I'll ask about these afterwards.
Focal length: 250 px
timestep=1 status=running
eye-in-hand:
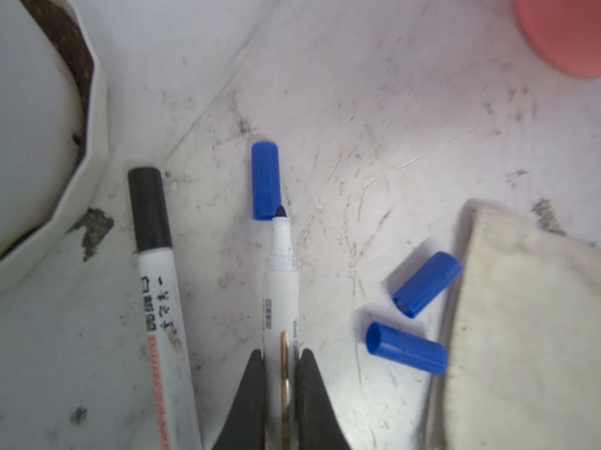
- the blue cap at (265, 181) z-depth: 118 mm
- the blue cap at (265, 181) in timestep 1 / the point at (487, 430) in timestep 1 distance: 152 mm
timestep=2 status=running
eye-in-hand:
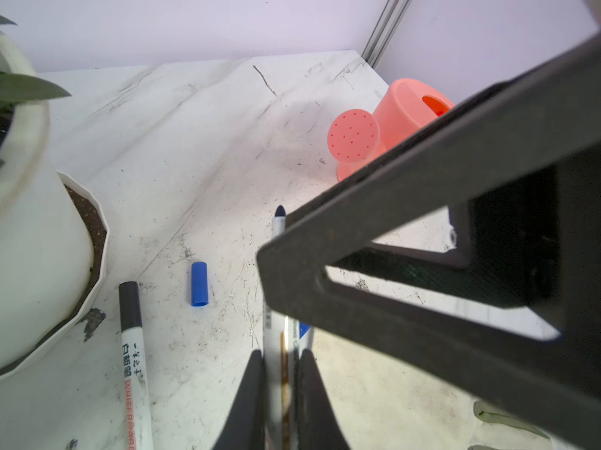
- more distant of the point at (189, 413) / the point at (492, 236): The point at (189, 413)
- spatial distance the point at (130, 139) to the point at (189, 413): 256 mm
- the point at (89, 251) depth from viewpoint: 185 mm
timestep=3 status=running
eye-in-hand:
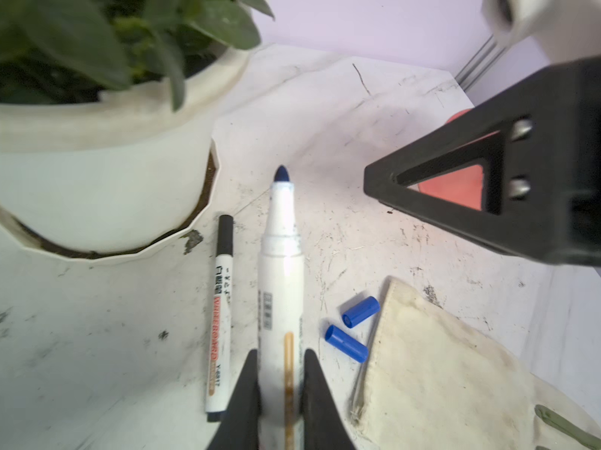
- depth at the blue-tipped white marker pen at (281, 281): 67 mm
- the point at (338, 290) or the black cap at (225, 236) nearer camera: The black cap at (225, 236)
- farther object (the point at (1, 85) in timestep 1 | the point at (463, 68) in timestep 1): The point at (463, 68) in timestep 1
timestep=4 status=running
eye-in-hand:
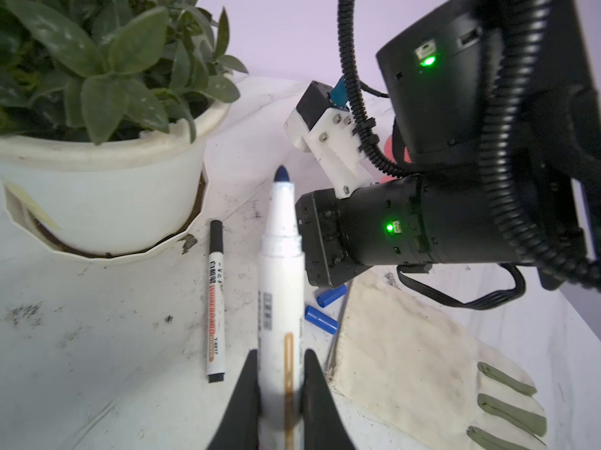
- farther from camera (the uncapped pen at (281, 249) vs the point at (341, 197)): The point at (341, 197)
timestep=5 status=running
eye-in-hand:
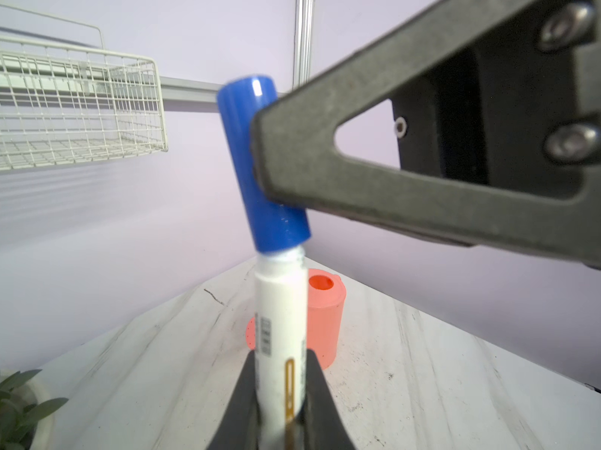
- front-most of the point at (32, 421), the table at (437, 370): The point at (32, 421)
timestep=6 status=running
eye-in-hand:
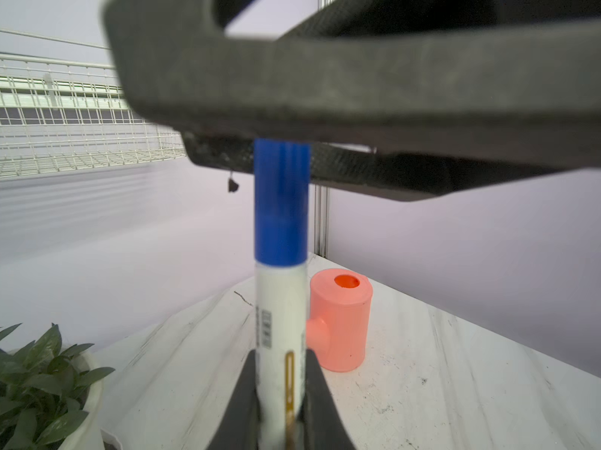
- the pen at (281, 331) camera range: 61 mm
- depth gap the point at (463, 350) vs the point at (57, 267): 93 mm
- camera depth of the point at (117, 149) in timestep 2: 253 mm
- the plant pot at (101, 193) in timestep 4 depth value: 139 mm
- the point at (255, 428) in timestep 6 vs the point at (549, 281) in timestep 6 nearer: The point at (255, 428) in timestep 6
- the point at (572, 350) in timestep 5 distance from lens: 470 mm
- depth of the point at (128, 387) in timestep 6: 355 mm
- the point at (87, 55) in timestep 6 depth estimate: 324 mm
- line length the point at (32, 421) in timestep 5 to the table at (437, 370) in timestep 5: 490 mm
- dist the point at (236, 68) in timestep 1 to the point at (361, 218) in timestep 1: 102 mm
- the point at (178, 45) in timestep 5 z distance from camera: 402 mm
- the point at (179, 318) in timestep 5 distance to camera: 465 mm
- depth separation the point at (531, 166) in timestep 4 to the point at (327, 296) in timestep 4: 156 mm
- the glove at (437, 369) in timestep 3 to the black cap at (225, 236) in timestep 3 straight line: 218 mm
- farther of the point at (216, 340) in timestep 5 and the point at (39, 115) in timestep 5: The point at (216, 340) in timestep 5
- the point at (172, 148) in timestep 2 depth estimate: 278 mm
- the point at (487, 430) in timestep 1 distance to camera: 128 mm
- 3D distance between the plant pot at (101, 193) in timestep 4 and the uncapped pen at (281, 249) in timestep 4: 133 mm
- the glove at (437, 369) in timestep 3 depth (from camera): 237 mm
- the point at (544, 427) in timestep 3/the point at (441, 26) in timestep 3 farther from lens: The point at (441, 26) in timestep 3
